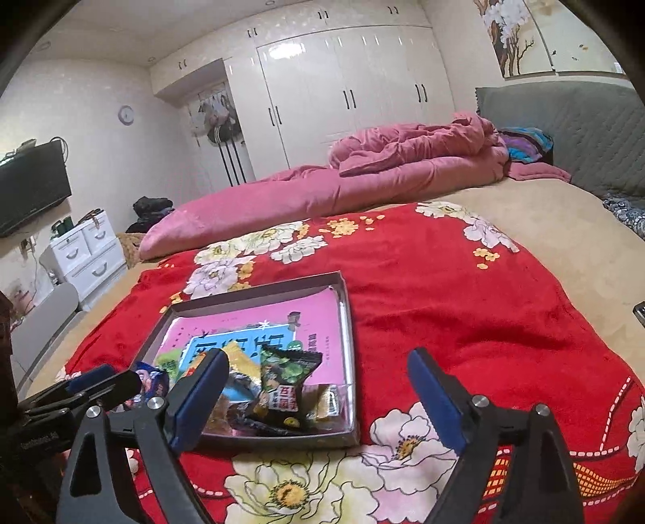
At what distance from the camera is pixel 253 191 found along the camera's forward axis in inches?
30.02

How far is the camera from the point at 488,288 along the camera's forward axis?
0.848 ft

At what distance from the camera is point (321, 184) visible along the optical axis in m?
0.700

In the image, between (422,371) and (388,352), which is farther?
(388,352)

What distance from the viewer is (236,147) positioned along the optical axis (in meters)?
2.866

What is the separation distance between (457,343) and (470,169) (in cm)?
77.2

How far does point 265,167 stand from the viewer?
2.492 metres

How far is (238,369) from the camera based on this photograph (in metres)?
0.232

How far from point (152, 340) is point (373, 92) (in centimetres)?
280.6

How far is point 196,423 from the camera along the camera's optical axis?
0.072m

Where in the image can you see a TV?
(32,185)

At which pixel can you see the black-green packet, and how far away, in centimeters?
(286, 383), 17.3 centimeters

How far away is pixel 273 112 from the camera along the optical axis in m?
2.160

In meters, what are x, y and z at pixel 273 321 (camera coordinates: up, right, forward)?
(-0.054, -0.064, 0.334)

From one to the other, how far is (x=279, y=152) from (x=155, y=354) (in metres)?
2.591

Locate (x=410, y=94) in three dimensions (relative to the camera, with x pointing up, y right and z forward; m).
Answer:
(2.024, 0.978, 1.965)

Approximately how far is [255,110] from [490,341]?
2.855 meters

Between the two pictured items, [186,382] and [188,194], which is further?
[188,194]
